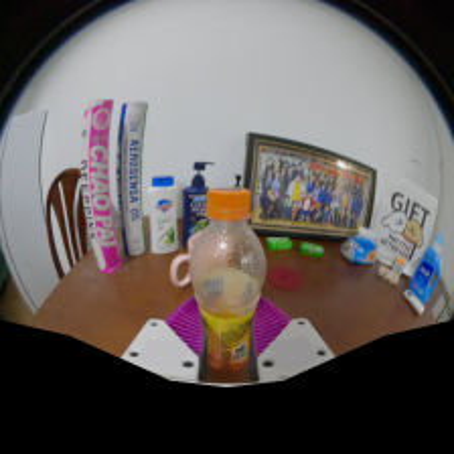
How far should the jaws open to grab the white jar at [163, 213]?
6.8 cm
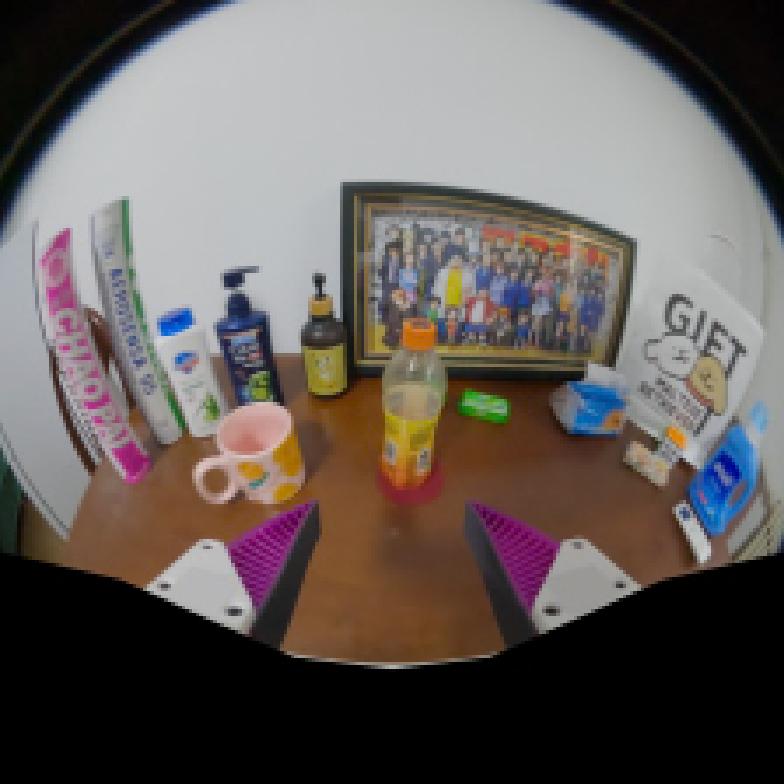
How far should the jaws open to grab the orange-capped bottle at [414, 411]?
5.7 cm
